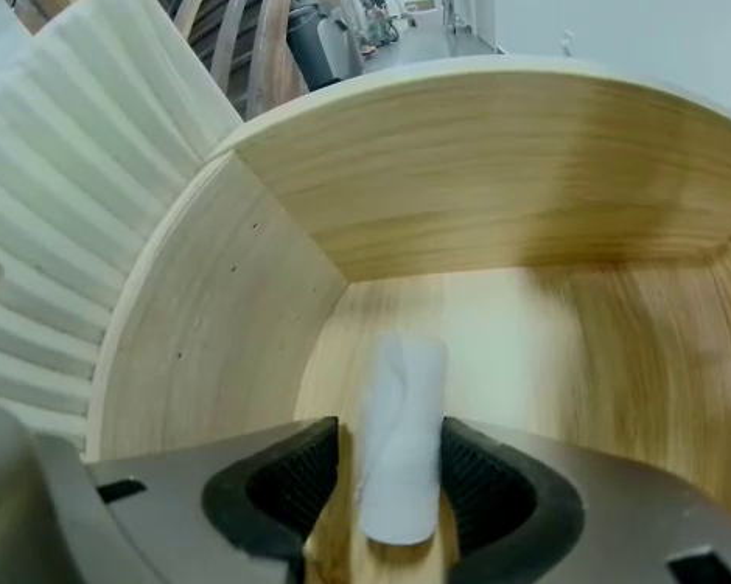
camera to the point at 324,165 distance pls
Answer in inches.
about 2.9 inches
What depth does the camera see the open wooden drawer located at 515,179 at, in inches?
about 2.6 inches
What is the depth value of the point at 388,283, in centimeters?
about 14.3 centimeters
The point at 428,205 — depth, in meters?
about 0.086 meters
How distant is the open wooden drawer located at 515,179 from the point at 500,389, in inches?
about 3.6 inches
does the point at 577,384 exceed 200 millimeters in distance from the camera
no
